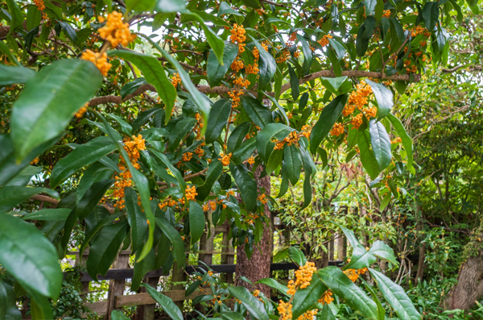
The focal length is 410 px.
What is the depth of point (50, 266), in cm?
48.2
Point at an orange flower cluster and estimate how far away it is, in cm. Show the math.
Location: (125, 172)
Edge pixels: (116, 206), (138, 135)
Apparent size = sqrt((138 - 116)^2 + (206 - 135)^2) = 74 px
Physical size: about 12.7 cm
Distance = focal length * physical size / apparent size = 410 * 12.7 / 74 = 70.4 cm
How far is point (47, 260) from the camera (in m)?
0.48
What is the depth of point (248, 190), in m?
0.88
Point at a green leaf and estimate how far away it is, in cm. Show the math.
Location: (51, 102)
Edge pixels: (14, 147), (88, 61)
Apparent size = sqrt((88 - 14)^2 + (147 - 61)^2) = 113 px
Physical size: about 13.0 cm
Distance = focal length * physical size / apparent size = 410 * 13.0 / 113 = 47.2 cm
